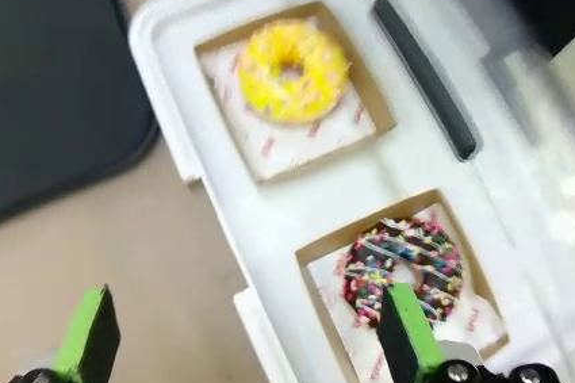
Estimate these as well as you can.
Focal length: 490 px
sensor-to-white plastic tray at (563, 286) distance = 15.0 in
width of the yellow donut at (295, 66) in scene = 3.6 in
the small square brown cardboard holder at (409, 206) distance to camera = 14.8 in
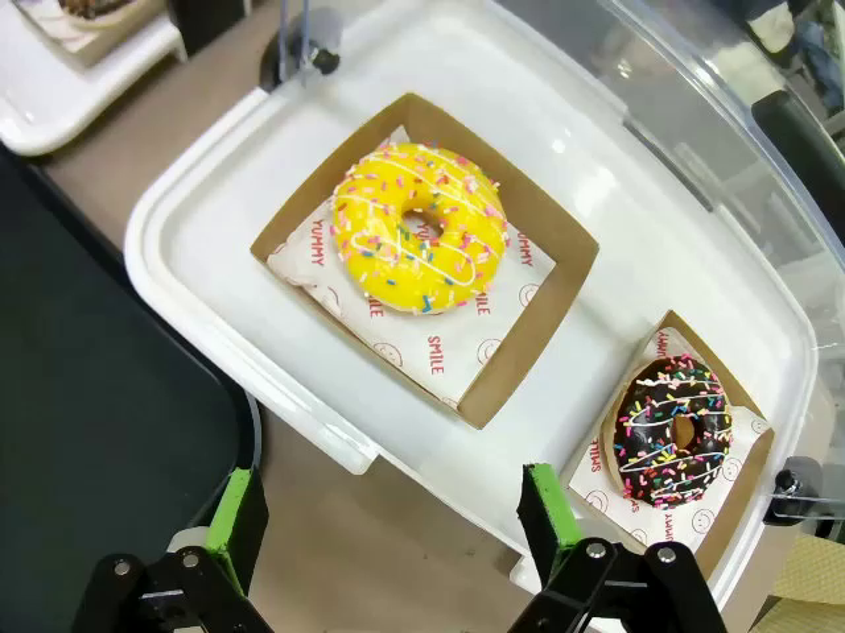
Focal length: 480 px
sensor-to-yellow donut at (415, 276) distance = 8.8 in
the white tray at (503, 79) distance to camera = 12.0 in
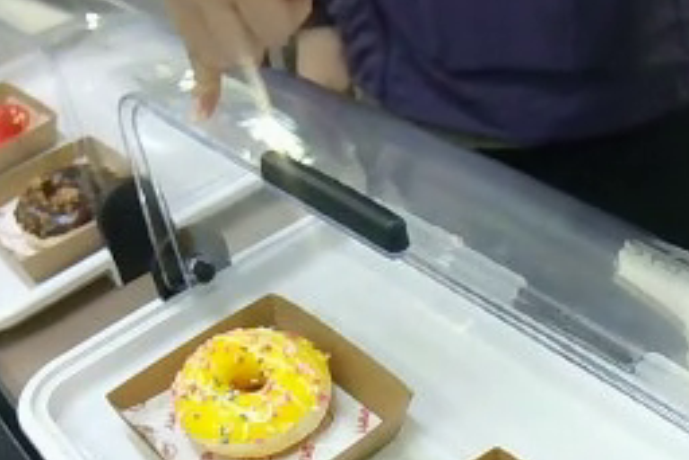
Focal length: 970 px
sensor-to-yellow donut at (254, 388) distance = 23.0 in
the small square brown cardboard holder at (356, 369) distance to camera = 22.5 in
